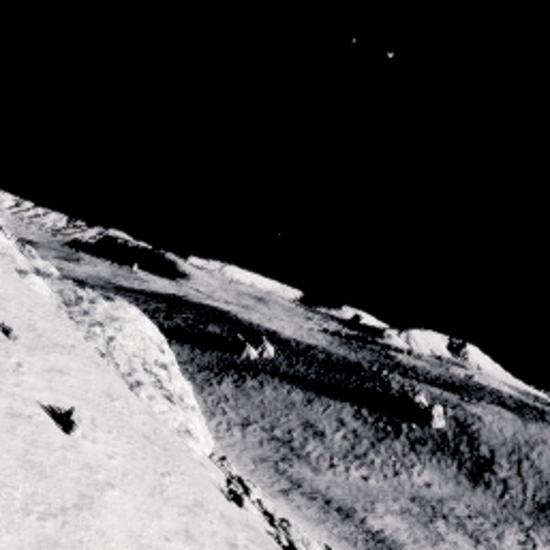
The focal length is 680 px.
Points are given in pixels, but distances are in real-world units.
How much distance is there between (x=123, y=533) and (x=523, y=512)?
72936mm

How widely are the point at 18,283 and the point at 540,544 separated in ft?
207

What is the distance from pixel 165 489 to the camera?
1562cm

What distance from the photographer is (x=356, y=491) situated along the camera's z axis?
6591cm

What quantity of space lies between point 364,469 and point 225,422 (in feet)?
46.0

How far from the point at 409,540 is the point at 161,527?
48.7 m

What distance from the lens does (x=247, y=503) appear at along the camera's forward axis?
20.4m

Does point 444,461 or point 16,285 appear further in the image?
point 444,461

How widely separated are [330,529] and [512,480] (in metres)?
36.8

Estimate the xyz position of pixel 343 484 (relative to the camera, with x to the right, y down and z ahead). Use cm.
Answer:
(508, 1827, 6637)

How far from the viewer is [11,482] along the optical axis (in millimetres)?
10093

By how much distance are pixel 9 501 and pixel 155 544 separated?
357 cm

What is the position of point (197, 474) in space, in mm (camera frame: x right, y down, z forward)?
(-2353, 5506, 19891)

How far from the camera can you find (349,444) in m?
77.9

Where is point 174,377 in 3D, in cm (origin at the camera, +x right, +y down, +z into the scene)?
(-412, 395, 2708)

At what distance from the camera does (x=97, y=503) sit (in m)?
11.9

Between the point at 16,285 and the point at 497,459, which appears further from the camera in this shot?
the point at 497,459

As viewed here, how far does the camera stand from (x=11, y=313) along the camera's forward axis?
1835 cm

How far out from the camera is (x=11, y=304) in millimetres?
19210

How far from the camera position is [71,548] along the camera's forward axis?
9.85 metres
